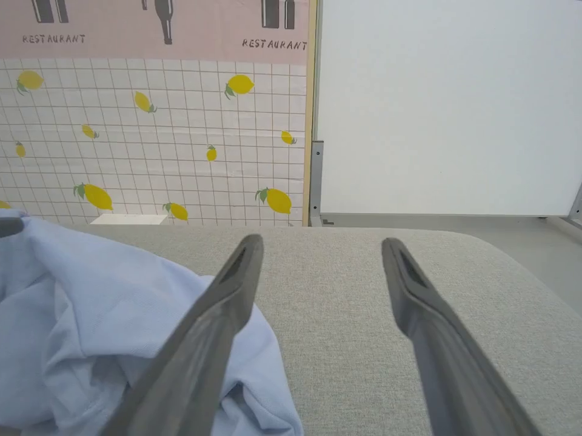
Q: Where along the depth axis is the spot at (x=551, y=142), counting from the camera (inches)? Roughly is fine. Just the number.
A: 42
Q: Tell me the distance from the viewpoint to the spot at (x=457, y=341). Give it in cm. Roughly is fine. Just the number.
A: 6
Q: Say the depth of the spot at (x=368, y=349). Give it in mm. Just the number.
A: 268
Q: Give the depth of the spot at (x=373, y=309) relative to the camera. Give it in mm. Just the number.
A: 313
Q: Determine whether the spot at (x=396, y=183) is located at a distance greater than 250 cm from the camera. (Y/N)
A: N.
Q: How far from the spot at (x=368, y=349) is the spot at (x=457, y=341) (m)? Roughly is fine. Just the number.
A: 0.23
